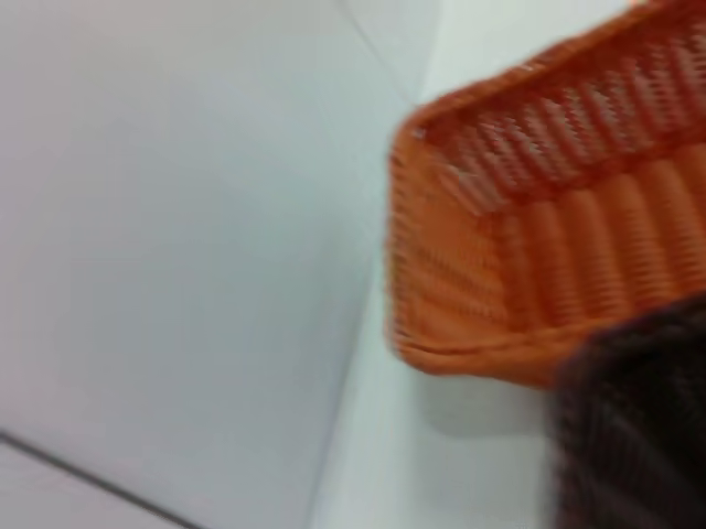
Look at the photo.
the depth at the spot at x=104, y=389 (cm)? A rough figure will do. Roughly 33 cm.
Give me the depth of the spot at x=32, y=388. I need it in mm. 299 mm or so.
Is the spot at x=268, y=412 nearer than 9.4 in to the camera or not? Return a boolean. false
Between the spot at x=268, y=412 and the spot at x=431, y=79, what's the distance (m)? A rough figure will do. Roughly 0.32 m in a straight line.
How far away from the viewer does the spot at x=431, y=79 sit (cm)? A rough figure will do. It's roughly 57 cm from the lens.
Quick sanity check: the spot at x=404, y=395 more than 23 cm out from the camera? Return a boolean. true
